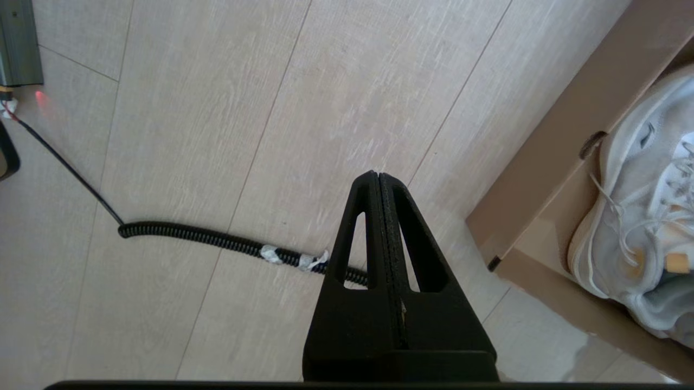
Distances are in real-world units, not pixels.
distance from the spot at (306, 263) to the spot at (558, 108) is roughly 33.4 cm
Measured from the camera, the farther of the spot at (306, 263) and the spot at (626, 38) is the spot at (306, 263).
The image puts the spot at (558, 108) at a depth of 35.6 cm.
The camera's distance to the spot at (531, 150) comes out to 36.8 cm.
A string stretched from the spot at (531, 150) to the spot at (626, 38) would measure 12.2 cm.
